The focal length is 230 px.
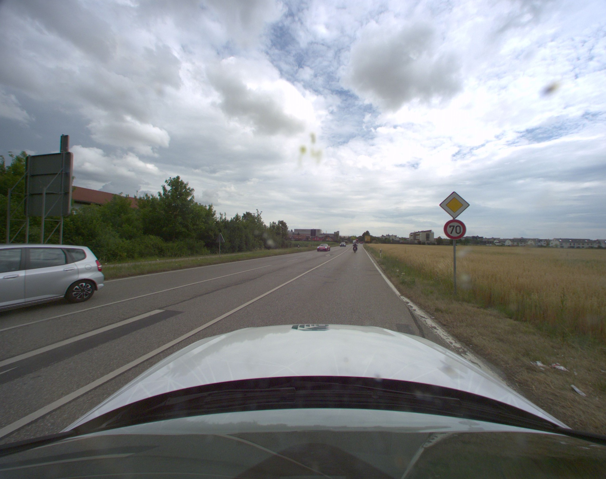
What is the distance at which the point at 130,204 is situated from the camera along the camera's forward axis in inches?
797

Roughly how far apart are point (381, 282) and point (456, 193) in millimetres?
3838

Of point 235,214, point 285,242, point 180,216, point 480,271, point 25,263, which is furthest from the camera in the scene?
point 285,242

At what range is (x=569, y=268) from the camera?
8280mm

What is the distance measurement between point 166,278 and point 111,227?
13.7 metres

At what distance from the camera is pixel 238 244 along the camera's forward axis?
3245 cm

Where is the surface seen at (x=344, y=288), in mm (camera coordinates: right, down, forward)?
(1234, 1640, 7560)

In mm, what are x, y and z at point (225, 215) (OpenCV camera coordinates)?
(-13024, -3633, 35982)

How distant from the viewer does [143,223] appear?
23658 mm

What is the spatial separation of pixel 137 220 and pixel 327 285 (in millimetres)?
22025

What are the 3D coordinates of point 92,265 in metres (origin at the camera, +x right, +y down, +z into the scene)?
(-5.65, 0.71, 5.96)

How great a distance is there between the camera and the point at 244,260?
18.1 m

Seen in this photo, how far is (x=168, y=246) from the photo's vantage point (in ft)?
68.7

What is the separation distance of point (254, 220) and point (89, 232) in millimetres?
25712

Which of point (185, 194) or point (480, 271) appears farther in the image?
point (185, 194)

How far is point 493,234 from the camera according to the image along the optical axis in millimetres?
6215

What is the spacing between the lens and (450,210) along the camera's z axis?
22.0 ft

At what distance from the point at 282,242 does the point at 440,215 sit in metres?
45.8

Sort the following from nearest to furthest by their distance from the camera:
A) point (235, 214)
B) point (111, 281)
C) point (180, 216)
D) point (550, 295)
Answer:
point (550, 295) < point (111, 281) < point (180, 216) < point (235, 214)

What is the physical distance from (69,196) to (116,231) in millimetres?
11486

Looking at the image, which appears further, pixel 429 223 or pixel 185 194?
pixel 185 194

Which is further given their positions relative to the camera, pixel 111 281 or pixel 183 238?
pixel 183 238

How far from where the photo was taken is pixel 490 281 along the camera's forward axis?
681 cm
